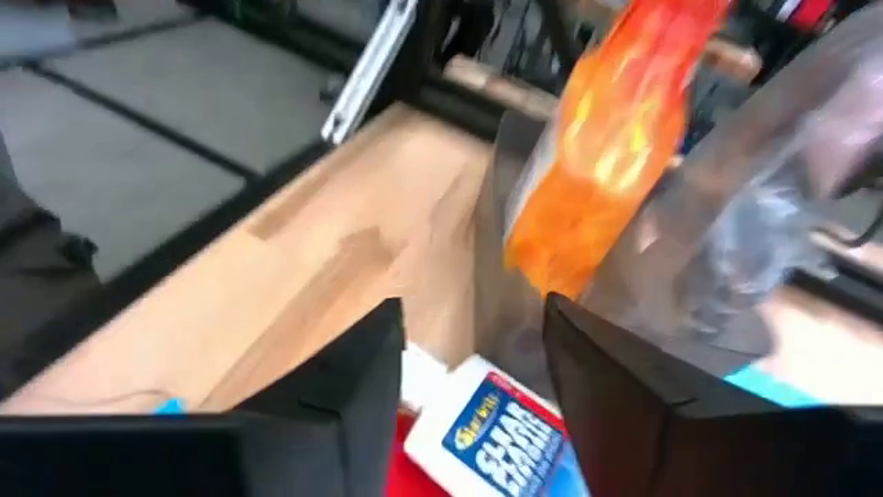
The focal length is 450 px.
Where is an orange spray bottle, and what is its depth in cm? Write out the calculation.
Pixel: (621, 124)
Opposite edges: (556, 114), (670, 161)
Apparent size = √((670 − 556)² + (161 − 114)²) = 123 px
True size ≈ 6.1 cm
Depth = focal length × true size ÷ apparent size = 450 × 6.1 ÷ 123 = 22.3 cm
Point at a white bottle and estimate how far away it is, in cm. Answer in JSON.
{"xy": [490, 428], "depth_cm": 20.2}
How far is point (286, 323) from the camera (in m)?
0.245
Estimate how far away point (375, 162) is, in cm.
38.0
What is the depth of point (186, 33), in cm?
229.4
